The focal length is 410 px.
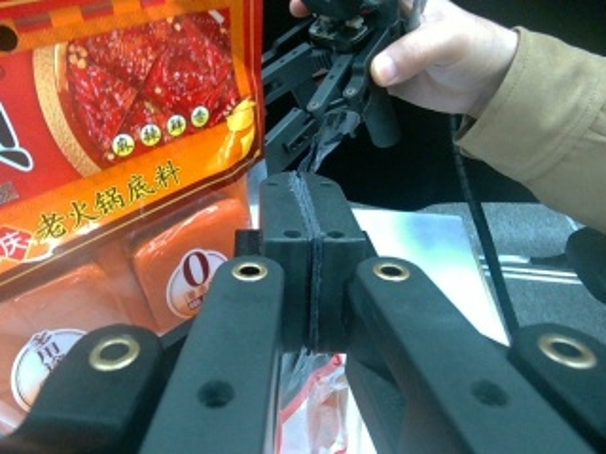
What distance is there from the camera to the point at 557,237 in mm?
1495

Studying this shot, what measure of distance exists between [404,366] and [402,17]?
0.266 meters

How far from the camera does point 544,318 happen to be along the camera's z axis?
4.014ft

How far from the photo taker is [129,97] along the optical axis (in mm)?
148

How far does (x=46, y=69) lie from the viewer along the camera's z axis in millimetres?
126

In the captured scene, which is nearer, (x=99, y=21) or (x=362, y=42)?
(x=99, y=21)

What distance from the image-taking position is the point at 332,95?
250 millimetres

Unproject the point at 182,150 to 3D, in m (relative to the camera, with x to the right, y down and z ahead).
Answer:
(-0.051, -0.033, 0.170)

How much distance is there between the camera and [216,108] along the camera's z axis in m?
0.174

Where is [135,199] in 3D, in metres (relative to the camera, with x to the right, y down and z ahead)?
(-0.068, -0.011, 0.162)

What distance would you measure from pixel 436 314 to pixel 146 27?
0.453 feet

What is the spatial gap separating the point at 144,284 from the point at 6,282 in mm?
52

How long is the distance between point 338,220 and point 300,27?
0.246 metres

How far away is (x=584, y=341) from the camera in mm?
66

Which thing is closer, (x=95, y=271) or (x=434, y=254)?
(x=95, y=271)

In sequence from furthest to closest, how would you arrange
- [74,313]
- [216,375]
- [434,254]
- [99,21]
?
1. [434,254]
2. [74,313]
3. [99,21]
4. [216,375]

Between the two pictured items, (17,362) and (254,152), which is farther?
(254,152)

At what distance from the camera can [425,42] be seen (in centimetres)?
26.2

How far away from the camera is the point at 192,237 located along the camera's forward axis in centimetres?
18.0

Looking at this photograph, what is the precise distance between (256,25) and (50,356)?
15.9 centimetres

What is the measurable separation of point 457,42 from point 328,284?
9.59 inches

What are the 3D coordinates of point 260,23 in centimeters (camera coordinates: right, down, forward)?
(-1.9, -8.8, 17.5)

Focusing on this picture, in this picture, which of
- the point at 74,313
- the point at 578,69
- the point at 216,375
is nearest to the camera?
the point at 216,375
